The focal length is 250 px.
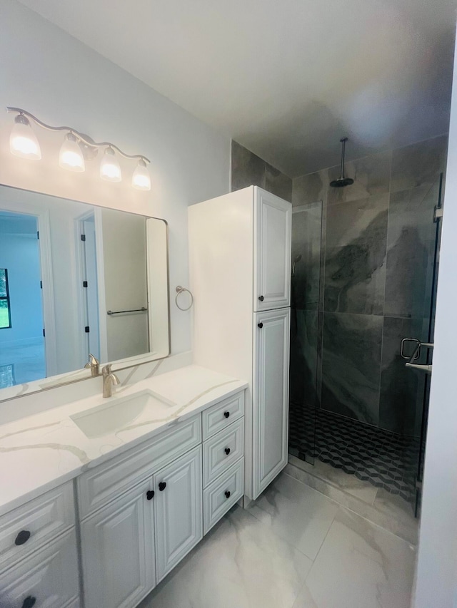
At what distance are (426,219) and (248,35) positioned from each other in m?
1.71

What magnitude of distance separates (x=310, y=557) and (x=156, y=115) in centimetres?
265

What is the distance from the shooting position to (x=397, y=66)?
1335 mm

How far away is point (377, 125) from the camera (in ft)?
6.07

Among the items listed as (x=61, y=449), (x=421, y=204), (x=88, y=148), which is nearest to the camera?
(x=61, y=449)

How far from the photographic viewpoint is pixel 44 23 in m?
1.12

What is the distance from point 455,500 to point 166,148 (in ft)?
6.66

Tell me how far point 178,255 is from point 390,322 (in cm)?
197

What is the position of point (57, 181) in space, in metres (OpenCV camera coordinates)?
(-0.81, -0.58, 1.19)

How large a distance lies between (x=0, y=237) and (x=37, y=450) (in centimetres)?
85

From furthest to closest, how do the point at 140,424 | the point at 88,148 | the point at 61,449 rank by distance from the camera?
the point at 88,148
the point at 140,424
the point at 61,449

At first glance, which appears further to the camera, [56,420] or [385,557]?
[385,557]

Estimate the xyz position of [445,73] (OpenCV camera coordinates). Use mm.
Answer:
(1174, -1249, 1360)

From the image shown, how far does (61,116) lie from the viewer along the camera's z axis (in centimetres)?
118

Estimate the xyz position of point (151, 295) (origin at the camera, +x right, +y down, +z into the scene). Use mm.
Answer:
(-497, -55, 1617)

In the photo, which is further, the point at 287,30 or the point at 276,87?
the point at 276,87

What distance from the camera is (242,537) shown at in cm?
141

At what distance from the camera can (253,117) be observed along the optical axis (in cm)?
175

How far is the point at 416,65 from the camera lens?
132 centimetres

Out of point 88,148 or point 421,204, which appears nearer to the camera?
point 88,148

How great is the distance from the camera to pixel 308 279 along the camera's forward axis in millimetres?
2119

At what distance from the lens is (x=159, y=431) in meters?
1.05

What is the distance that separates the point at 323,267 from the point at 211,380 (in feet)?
5.64
